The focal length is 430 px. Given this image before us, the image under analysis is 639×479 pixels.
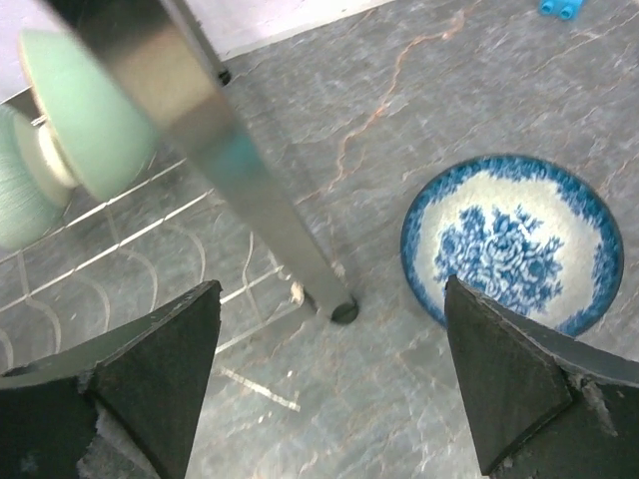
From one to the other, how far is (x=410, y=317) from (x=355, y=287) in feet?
0.145

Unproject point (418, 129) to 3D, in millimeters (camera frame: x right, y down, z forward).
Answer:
(81, -89, 347)

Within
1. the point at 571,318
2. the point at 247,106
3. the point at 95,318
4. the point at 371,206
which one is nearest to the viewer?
the point at 571,318

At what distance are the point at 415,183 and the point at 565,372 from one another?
26.9 centimetres

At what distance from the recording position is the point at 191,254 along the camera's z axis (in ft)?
1.162

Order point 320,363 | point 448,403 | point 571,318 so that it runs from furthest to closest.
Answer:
point 320,363 → point 448,403 → point 571,318

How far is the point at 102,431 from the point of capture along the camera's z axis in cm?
7.5

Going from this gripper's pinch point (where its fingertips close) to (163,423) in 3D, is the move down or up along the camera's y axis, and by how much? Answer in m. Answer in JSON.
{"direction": "down", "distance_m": 0.025}

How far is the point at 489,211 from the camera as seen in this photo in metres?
0.285

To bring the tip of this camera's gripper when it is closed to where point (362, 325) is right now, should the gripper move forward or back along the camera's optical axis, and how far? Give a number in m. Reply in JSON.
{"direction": "forward", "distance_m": 0.149}

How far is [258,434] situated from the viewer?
288 millimetres

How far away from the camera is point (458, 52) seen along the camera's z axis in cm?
36.6

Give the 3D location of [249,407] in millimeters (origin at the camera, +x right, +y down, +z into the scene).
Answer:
(-48, 115, 296)

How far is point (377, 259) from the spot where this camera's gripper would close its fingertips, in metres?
0.169

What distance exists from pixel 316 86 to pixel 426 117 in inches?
4.20

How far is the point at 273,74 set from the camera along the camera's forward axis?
1.340 ft

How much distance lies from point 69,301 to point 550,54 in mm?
447

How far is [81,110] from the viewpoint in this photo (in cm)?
26.8

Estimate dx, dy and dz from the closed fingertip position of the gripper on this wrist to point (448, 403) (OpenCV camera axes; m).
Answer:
(0.077, 0.086, 0.117)

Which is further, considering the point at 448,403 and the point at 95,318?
the point at 95,318

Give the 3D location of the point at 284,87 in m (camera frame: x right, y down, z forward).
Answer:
(-0.032, -0.140, 0.399)

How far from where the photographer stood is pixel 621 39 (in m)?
0.333

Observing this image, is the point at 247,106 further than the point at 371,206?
Yes

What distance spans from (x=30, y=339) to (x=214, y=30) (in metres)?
0.325

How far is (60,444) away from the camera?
64 millimetres

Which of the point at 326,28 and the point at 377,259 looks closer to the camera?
the point at 377,259

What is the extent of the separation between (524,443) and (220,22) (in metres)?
0.443
